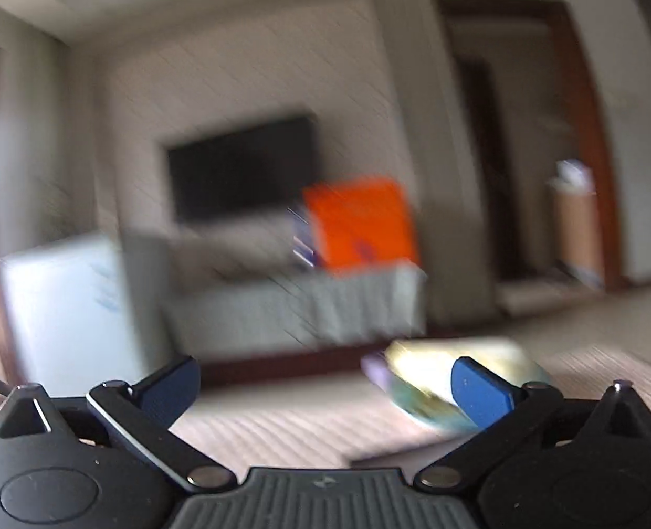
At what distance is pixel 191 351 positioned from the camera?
6.071 ft

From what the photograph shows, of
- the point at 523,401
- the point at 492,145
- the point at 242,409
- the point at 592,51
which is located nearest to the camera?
the point at 523,401

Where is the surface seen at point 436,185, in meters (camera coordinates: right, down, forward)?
(0.600, -0.429, 2.041)

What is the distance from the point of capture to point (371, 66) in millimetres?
2033

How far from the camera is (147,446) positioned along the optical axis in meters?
0.066

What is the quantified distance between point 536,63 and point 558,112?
0.504 m

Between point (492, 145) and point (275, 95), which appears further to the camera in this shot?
point (492, 145)

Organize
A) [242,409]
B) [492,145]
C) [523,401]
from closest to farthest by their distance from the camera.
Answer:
1. [523,401]
2. [242,409]
3. [492,145]

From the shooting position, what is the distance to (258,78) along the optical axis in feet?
6.884

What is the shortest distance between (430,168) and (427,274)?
1.905 ft

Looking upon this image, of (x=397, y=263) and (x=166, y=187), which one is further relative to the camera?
(x=166, y=187)

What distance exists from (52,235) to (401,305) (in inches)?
85.92

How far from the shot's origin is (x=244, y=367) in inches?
71.65

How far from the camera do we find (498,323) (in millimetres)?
2076

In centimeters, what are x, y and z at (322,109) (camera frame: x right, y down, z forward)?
(-1.9, -86.9, 208.4)

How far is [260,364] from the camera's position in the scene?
1.806 metres

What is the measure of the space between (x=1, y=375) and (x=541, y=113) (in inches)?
180.83

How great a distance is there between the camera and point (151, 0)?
6.799ft

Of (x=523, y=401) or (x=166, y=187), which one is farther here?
(x=166, y=187)

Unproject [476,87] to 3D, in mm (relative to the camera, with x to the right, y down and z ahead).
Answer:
(1325, -1561, 3024)

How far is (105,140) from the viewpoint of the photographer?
219.4 cm

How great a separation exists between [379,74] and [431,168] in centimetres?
62.3

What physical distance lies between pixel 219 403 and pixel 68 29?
279.4 centimetres
